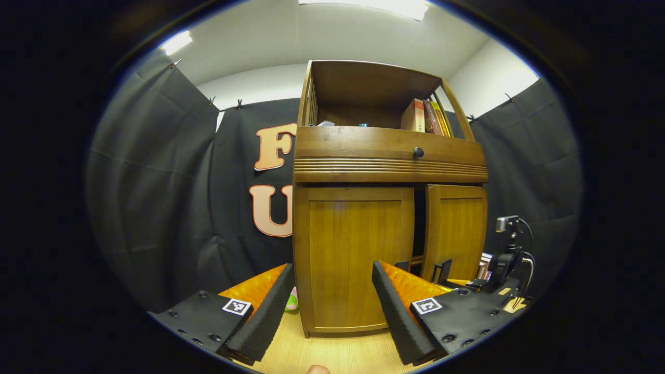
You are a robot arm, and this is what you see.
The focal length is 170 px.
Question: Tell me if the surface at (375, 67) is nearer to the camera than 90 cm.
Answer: yep

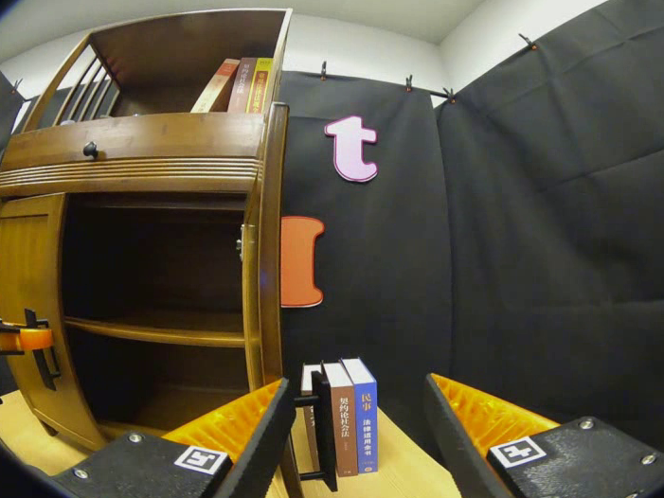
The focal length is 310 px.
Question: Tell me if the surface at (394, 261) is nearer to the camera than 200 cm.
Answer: yep

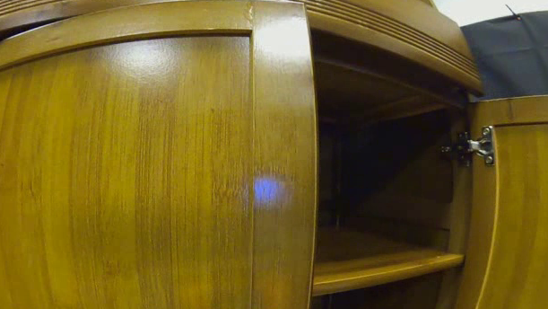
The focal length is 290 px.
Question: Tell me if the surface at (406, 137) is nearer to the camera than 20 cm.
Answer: nope

